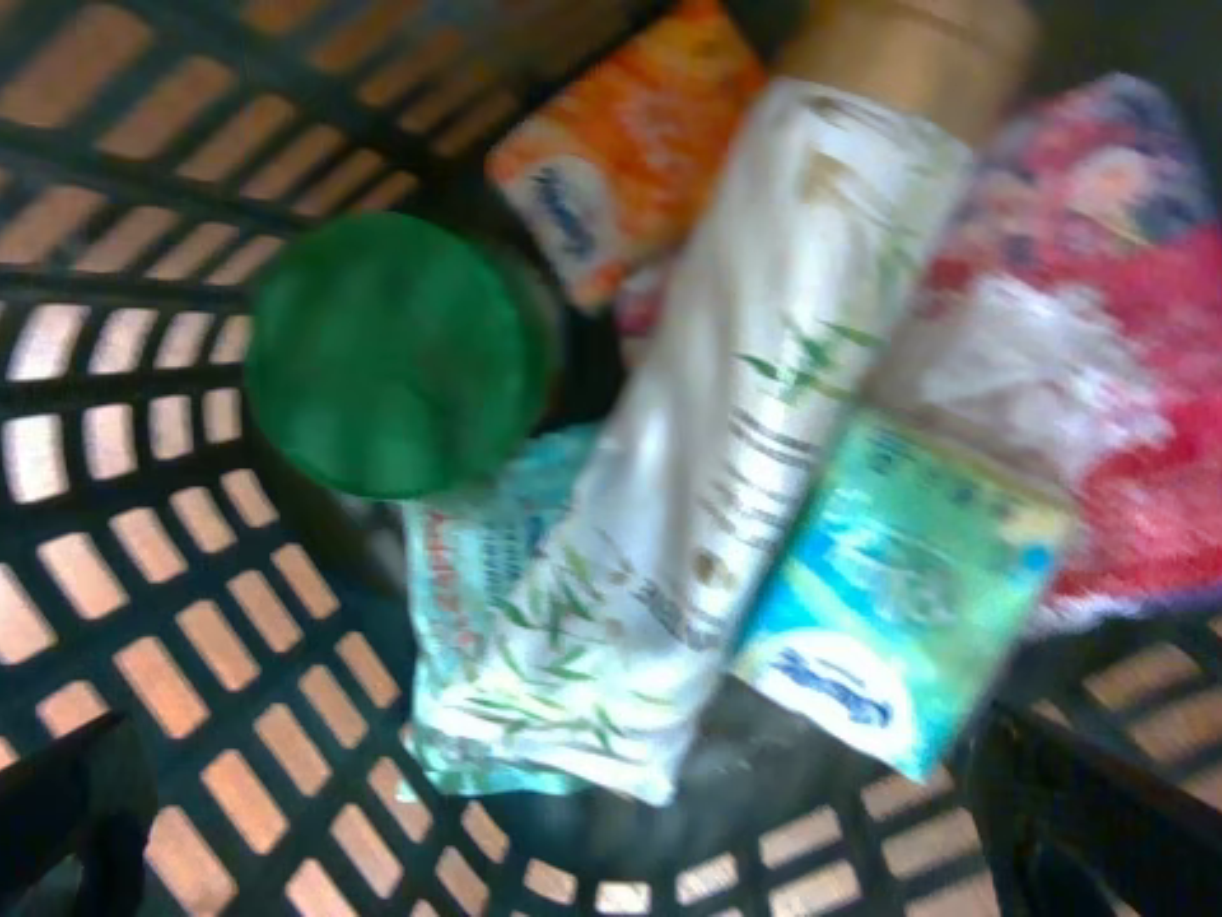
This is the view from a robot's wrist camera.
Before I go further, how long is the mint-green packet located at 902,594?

It measures roughly 72 millimetres.

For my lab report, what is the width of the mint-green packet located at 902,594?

About 49 millimetres.

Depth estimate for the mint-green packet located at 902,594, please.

180 millimetres.

